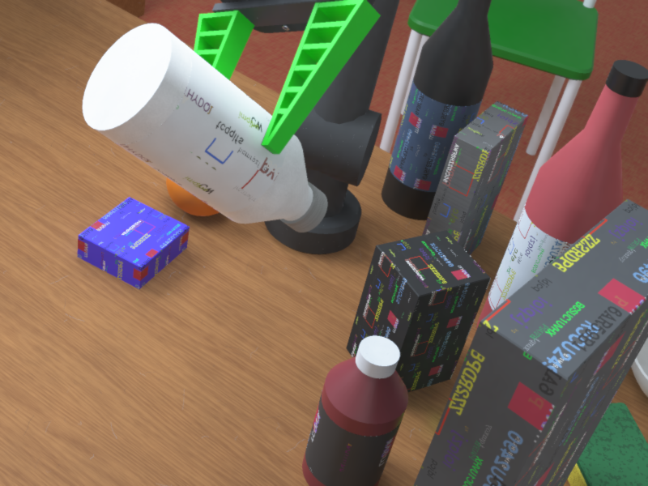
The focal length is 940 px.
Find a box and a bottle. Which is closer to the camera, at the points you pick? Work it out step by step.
Box: pixel (475, 175), depth: about 88.6 cm
Bottle: pixel (198, 130), depth: about 48.8 cm
Compare the depths: 48.8 < 88.6
Closer: bottle
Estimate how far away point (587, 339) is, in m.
0.509
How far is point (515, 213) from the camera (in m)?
2.455
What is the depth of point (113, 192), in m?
0.990
